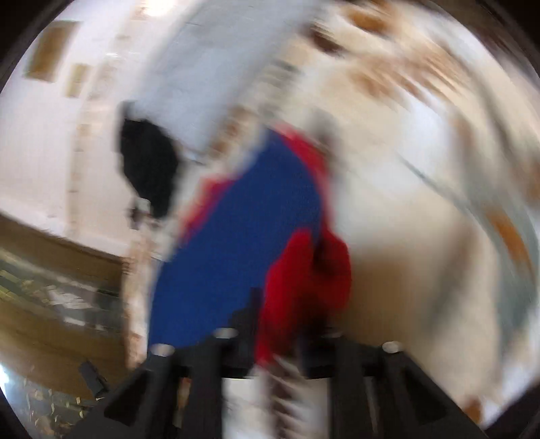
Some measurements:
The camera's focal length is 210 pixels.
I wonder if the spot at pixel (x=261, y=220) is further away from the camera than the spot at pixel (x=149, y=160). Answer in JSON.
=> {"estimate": false}
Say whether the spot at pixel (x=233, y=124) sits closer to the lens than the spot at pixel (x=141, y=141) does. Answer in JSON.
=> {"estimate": true}
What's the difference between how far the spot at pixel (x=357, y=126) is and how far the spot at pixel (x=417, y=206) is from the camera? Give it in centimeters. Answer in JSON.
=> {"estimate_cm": 5.5}
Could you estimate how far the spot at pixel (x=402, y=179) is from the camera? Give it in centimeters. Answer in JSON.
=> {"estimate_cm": 12.2}
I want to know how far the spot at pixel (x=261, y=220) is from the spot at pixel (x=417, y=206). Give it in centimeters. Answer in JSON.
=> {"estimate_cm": 14.6}
